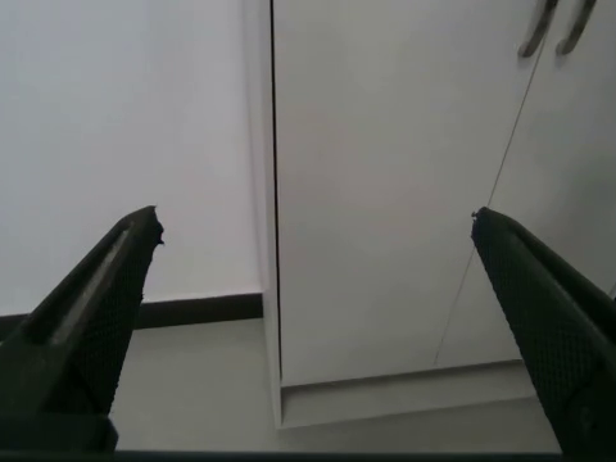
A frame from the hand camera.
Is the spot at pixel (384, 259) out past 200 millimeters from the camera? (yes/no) yes
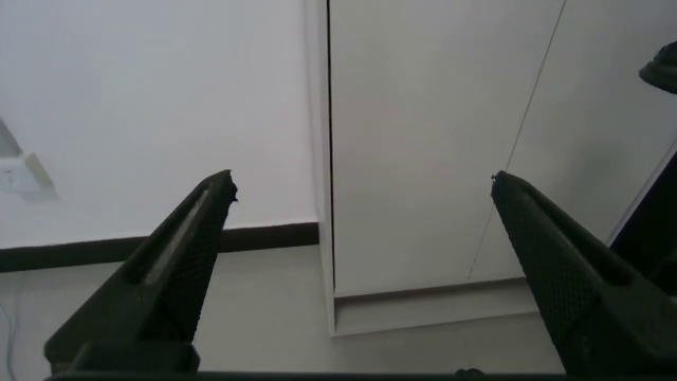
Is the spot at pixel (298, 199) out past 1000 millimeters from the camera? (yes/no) no
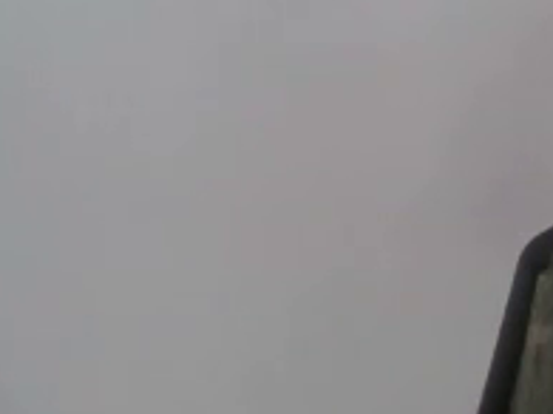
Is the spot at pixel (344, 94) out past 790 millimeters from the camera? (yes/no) no
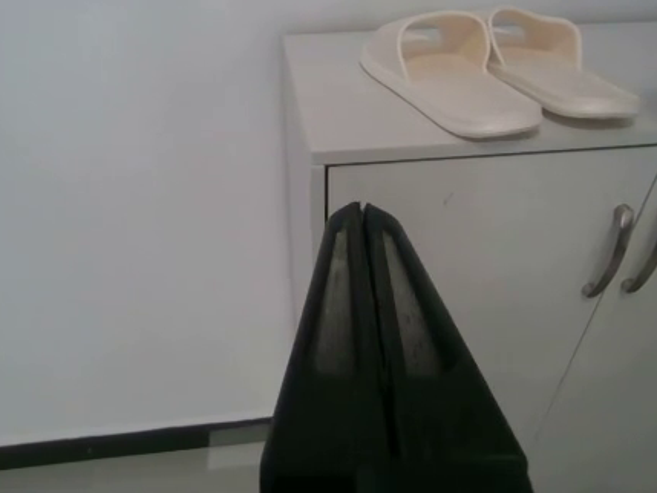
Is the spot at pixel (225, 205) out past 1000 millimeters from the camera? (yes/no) no
